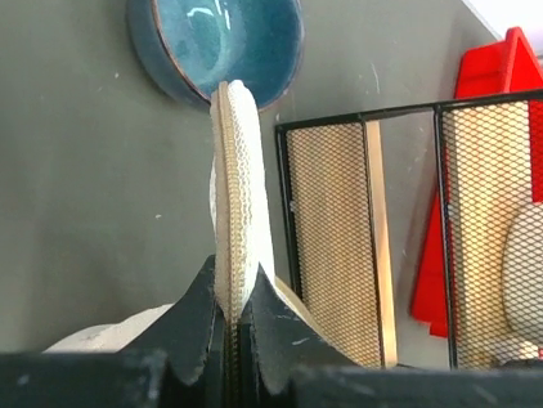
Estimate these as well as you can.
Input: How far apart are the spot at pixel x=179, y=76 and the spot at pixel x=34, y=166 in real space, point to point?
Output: 4.3 inches
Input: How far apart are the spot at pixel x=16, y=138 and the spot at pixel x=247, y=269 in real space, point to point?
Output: 9.8 inches
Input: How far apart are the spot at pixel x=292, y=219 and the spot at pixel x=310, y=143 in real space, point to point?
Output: 3.0 inches
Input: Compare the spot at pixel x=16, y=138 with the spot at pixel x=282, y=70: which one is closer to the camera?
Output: the spot at pixel x=16, y=138
